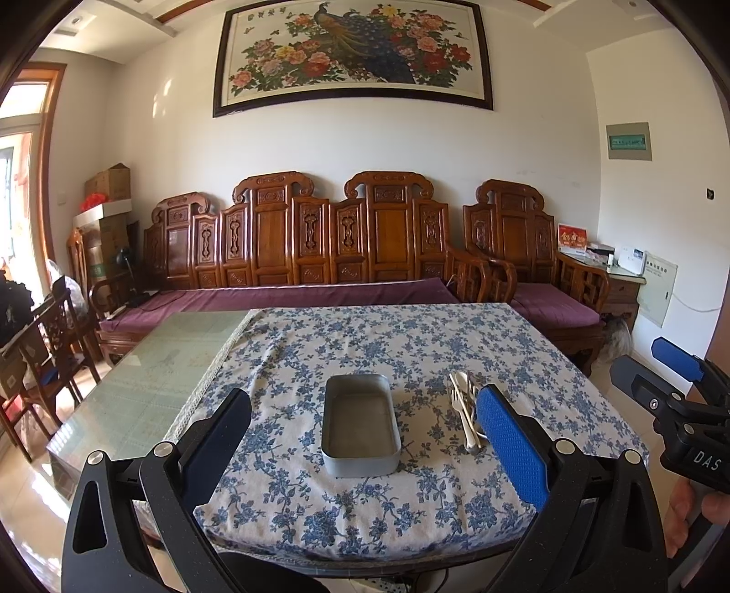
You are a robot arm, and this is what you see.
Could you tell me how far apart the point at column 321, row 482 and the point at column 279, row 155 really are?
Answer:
Approximately 1689 millimetres.
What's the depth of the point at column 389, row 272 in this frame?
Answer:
Approximately 1611 millimetres.
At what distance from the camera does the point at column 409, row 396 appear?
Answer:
Approximately 567 millimetres.
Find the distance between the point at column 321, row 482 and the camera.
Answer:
Approximately 373 millimetres.
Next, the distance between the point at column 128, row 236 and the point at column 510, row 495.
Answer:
Approximately 2433 millimetres.
